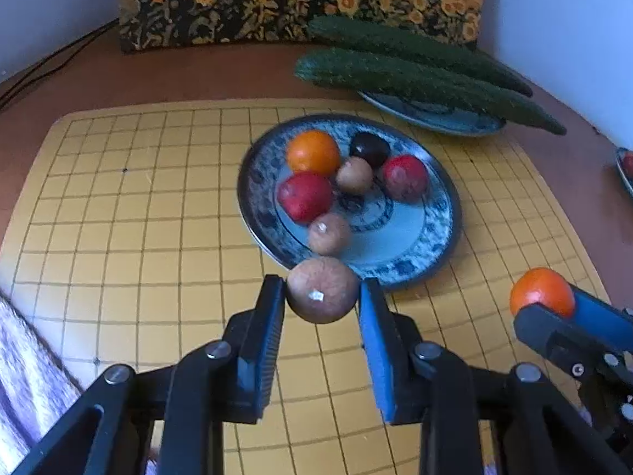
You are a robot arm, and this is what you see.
Does the small brown round fruit @ (321, 286) stretch wider than 6 centimetres?
no

Which is nearest the camera out of the small brown round fruit @ (321, 286) and the blue-patterned plate @ (401, 244)?
small brown round fruit

